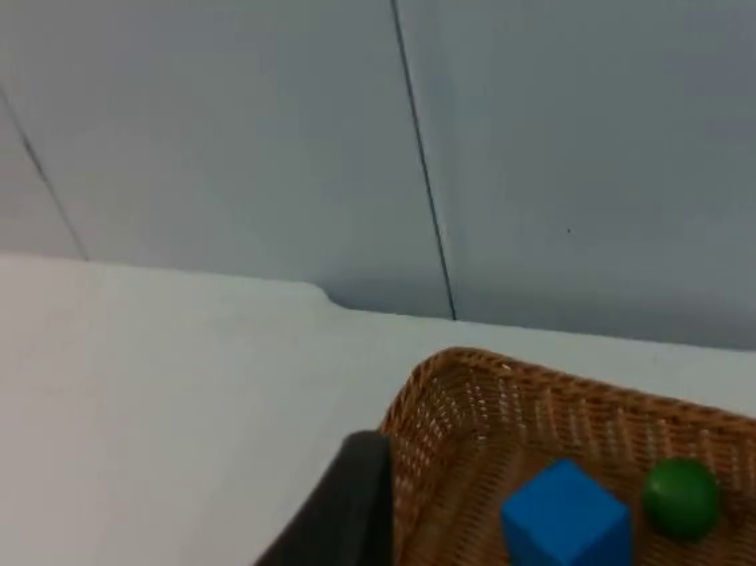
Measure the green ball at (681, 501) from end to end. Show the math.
Actual size ≈ 4.5 cm
Opposite edges: (681, 458), (681, 539)
Size in the image = 539 - 458 = 81 px
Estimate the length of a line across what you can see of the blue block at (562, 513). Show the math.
Actual size ≈ 6.8 cm
Opposite edges: (501, 513), (629, 513)
Size in the image = 629 - 501 = 128 px
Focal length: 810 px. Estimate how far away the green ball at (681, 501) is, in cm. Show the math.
Depth = focal length · actual size / size in the image = 810 · 4.5 / 81 = 45.0 cm
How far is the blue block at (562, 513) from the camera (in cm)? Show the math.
Depth = focal length · actual size / size in the image = 810 · 6.8 / 128 = 43.0 cm
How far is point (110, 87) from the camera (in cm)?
69.6
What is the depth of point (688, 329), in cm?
65.0
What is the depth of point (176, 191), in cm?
75.2
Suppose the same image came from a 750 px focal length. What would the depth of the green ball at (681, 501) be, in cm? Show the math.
Depth = focal length · actual size / size in the image = 750 · 4.5 / 81 = 41.7 cm
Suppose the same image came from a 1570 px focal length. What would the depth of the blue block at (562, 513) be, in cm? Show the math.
Depth = focal length · actual size / size in the image = 1570 · 6.8 / 128 = 83.4 cm
